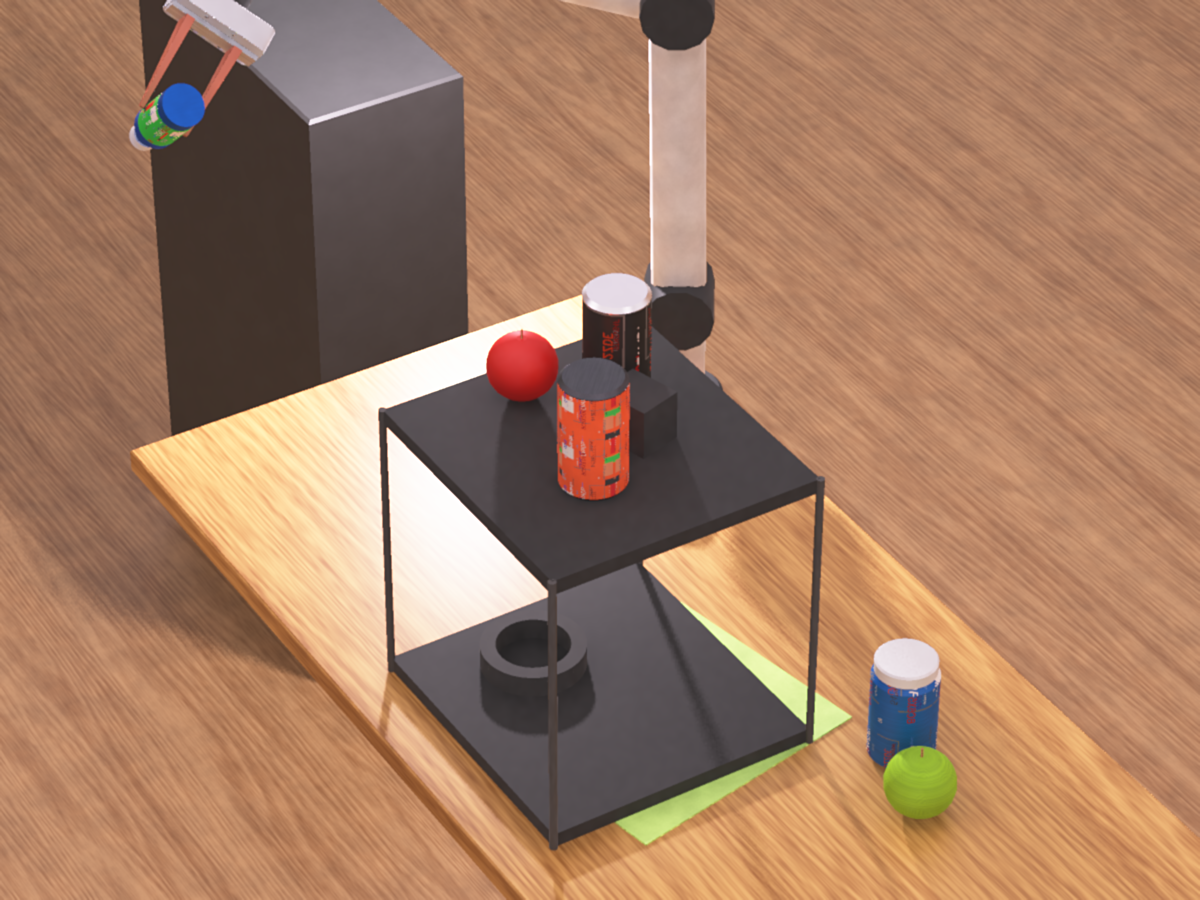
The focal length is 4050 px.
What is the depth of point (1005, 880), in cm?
382.3
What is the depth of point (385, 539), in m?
3.96
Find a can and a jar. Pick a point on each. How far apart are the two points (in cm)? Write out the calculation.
Can: pixel (618, 321), depth ≈ 380.3 cm
Jar: pixel (903, 699), depth ≈ 388.6 cm
Difference in the image plane ≈ 45.2 cm
Depth difference = 388.6 - 380.3 = 8.3 cm
Total distance = √(difference in the image plane² + depth difference²) = √(45.2² + 8.3²) = 46.0 cm
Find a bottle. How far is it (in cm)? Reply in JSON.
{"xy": [167, 117], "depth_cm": 415.7}
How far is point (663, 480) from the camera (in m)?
3.79
